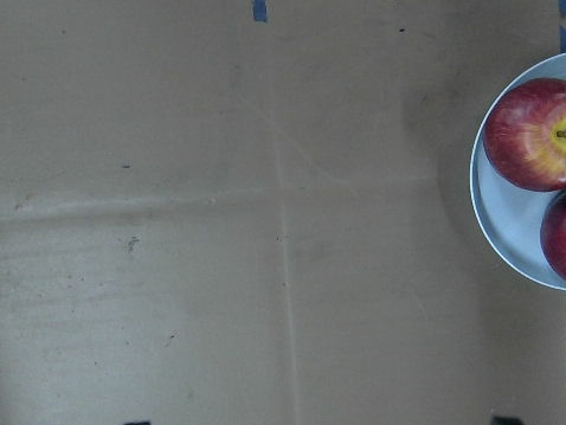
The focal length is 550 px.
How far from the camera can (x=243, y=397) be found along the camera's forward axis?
443 millimetres

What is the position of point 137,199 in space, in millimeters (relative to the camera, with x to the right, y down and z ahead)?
(-114, -10, 431)

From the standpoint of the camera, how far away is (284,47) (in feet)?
1.394

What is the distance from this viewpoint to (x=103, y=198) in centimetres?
43.1

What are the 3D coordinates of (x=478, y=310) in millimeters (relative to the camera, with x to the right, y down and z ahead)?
(158, 80, 440)

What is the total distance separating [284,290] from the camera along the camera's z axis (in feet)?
1.435

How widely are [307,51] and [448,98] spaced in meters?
0.115

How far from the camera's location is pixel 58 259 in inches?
17.08

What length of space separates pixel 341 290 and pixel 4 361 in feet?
0.917

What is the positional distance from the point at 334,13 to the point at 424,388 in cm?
30.7

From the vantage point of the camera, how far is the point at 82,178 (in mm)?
430

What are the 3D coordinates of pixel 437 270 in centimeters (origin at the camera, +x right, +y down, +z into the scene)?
(12.4, 4.7, 43.8)

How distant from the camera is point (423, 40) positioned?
1.396ft

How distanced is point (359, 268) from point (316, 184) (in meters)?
0.075

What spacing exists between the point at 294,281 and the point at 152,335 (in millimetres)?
123

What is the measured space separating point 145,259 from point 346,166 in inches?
6.92

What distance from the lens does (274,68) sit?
1.397ft

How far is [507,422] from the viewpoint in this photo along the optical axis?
138 millimetres
